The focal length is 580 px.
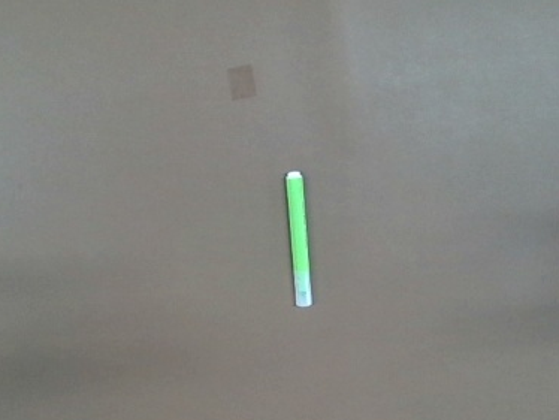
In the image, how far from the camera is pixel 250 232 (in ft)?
1.87

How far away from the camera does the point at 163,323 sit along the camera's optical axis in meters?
0.57

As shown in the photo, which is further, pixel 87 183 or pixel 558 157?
pixel 558 157

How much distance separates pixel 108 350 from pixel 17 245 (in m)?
0.14

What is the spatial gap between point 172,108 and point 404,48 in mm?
226

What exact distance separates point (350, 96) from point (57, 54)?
27.9cm

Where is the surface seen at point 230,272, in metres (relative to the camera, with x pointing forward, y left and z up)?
(0.573, 0.049, -0.063)

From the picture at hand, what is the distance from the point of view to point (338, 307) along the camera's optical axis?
23.04 inches

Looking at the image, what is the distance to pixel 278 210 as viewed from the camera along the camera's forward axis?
0.57 meters

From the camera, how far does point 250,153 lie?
0.56 m

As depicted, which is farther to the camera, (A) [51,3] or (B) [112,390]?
(B) [112,390]

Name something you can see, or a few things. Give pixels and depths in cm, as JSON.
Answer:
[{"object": "green pen", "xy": [298, 239], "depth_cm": 57.0}]

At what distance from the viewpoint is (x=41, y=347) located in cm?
56.2

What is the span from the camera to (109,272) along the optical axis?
56.2 cm

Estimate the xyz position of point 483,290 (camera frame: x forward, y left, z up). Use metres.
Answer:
(0.596, -0.205, -0.082)

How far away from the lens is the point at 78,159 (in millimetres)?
551

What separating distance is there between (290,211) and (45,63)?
0.27m
